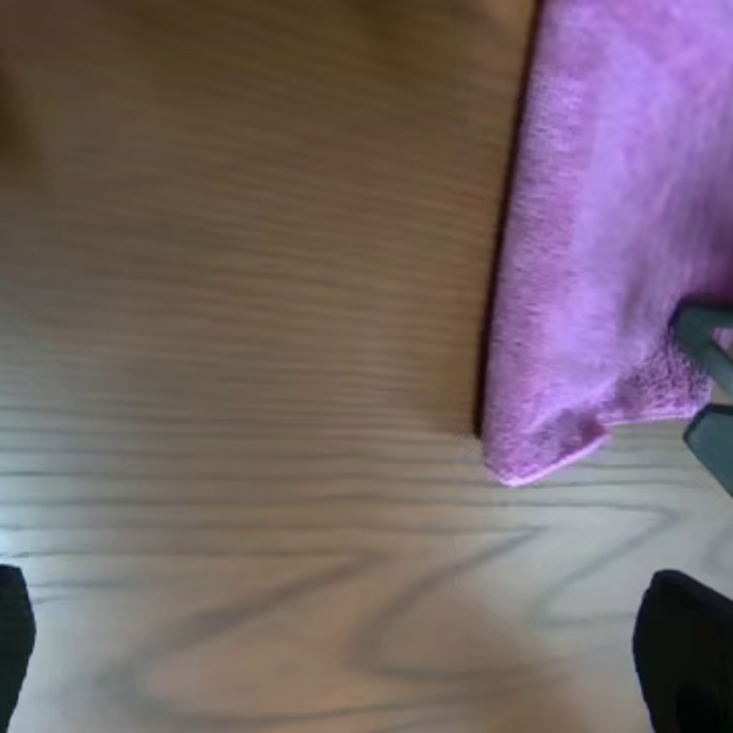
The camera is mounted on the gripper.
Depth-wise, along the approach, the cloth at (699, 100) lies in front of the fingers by 19 cm.
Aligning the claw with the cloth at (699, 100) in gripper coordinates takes 14 cm right and 5 cm up.
